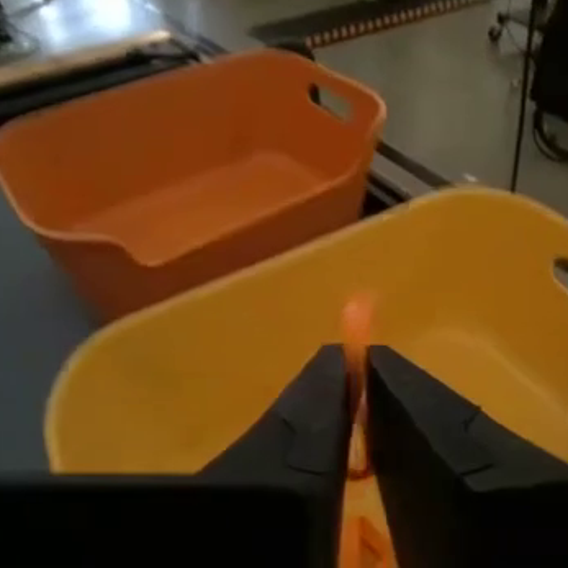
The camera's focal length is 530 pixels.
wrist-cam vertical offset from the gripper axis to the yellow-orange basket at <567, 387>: Down 2.9 inches.
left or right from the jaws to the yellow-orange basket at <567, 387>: Right.
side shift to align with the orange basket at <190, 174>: Left 3.8 inches.
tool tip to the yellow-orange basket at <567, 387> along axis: 4.2 inches.
